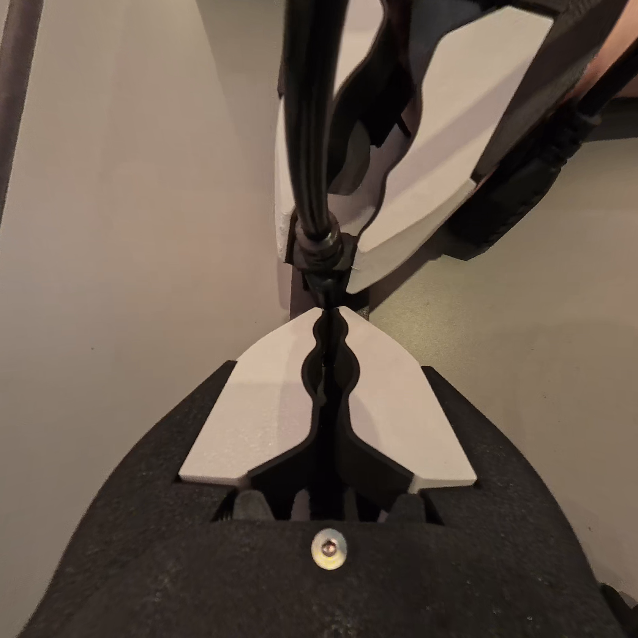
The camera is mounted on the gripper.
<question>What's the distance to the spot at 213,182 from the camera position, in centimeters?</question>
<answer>19.4 cm</answer>
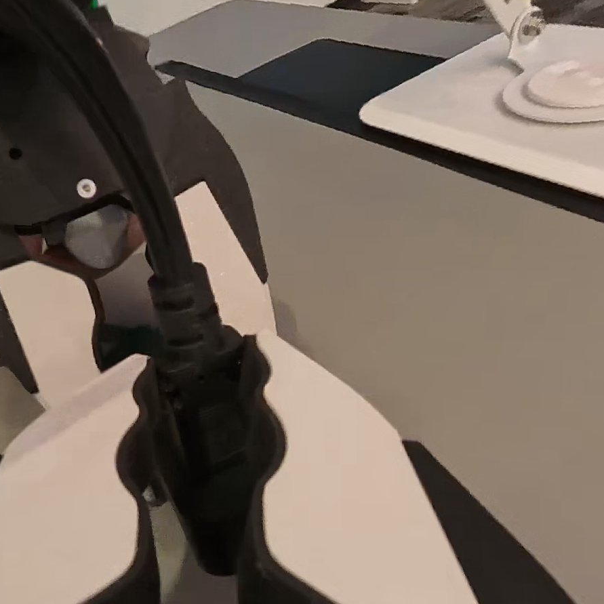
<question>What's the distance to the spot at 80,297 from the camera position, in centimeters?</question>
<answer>16.8 cm</answer>
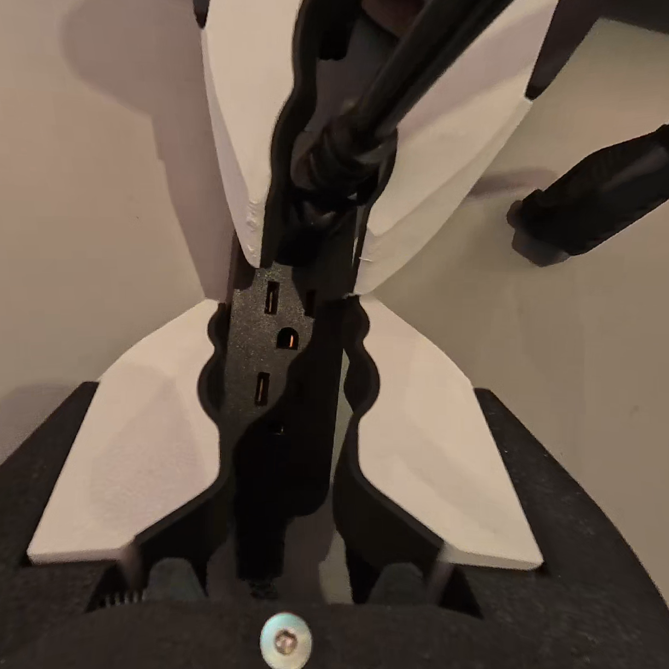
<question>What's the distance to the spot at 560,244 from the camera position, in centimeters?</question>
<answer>18.7 cm</answer>
